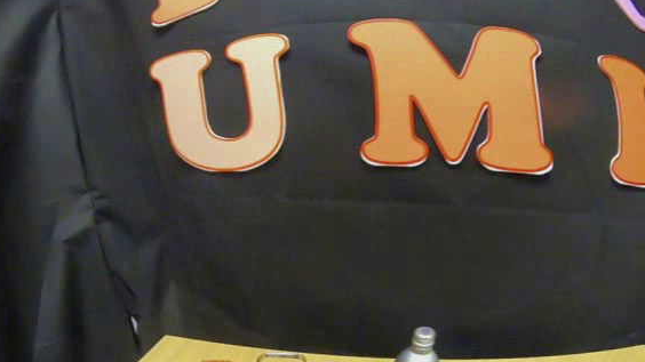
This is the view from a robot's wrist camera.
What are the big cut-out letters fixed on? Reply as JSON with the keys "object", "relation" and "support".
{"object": "cut-out letters", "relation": "on", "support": "black cloth"}
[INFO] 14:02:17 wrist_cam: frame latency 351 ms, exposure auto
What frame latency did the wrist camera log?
The log gives a frame latency of 351 ms.
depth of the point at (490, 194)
Its depth is about 663 mm.
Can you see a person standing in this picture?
No, there is nobody in view.
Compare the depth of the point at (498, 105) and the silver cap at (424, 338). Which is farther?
The point at (498, 105) is the more distant one.
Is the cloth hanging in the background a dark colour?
Yes, it's black.
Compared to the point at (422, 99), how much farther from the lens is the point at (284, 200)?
Roughly 102 mm farther from the camera.
